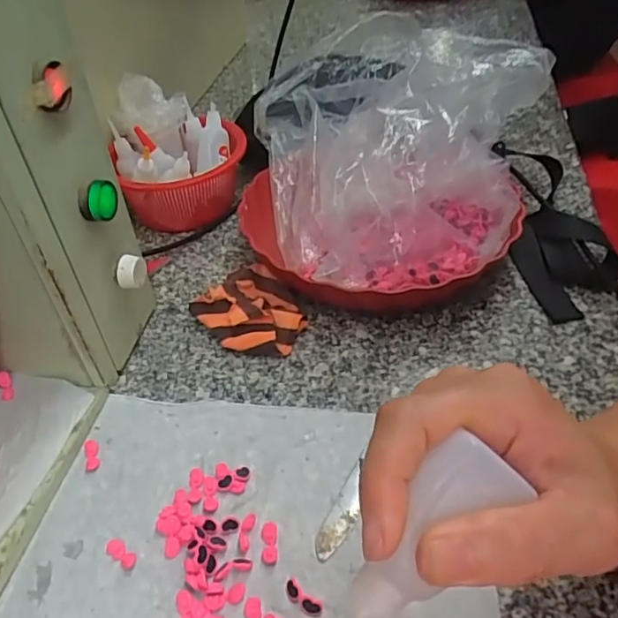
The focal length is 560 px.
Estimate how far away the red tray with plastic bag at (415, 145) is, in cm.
55.0
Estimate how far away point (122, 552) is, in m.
0.348
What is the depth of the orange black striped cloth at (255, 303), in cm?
48.4
